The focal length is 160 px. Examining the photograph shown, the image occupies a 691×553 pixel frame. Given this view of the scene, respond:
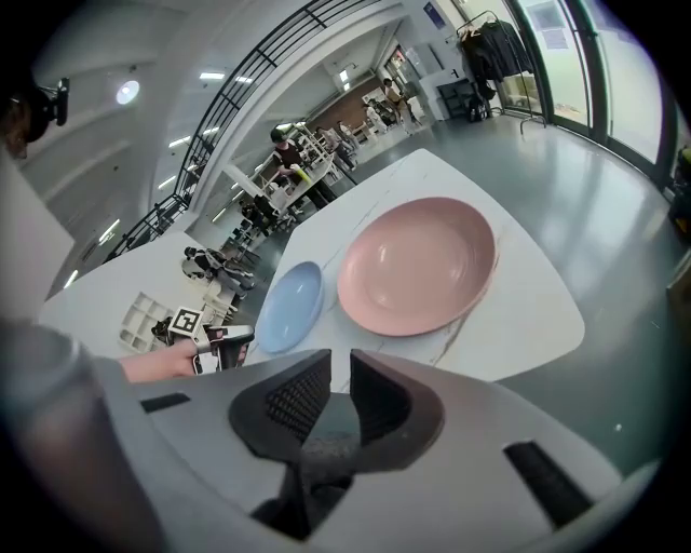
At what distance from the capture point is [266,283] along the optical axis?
9.267ft

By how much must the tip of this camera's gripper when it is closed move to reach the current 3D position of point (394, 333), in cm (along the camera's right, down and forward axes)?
(6.7, 1.8, 7.5)

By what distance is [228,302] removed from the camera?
10.547ft

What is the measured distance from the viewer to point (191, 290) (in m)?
2.699

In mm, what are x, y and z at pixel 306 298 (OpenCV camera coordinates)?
(-97, 67, 417)

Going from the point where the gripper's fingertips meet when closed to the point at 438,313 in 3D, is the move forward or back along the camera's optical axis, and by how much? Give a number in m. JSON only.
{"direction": "forward", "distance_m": 0.076}

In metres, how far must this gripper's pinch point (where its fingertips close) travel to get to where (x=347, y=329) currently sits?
0.183

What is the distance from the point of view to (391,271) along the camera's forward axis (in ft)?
0.927

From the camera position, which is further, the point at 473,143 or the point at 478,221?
the point at 473,143

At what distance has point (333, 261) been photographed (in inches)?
17.07

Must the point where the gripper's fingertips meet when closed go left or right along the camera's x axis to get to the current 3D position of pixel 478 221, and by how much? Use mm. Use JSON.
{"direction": "right", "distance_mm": 194}

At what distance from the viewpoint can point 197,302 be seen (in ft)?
8.796

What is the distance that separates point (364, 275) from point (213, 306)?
3847mm

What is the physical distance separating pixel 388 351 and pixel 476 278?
15.2 cm

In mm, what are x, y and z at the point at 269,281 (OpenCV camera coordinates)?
(-1333, 153, 2795)

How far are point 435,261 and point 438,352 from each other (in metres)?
0.136

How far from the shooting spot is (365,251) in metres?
0.332

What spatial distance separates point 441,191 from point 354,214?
0.878ft

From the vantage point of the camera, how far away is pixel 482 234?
17.7 cm

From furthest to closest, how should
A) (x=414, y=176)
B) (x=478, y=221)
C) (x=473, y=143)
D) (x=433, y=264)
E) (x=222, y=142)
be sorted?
(x=222, y=142) → (x=473, y=143) → (x=414, y=176) → (x=433, y=264) → (x=478, y=221)

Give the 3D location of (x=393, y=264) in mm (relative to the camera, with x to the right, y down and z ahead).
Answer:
(91, -16, 288)

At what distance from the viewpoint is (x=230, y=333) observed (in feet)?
1.078

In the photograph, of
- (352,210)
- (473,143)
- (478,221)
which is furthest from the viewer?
(473,143)

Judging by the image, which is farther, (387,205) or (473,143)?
(473,143)

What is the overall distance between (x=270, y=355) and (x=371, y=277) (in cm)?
32.3

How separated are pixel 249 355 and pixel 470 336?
546mm

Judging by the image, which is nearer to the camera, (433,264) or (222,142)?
(433,264)
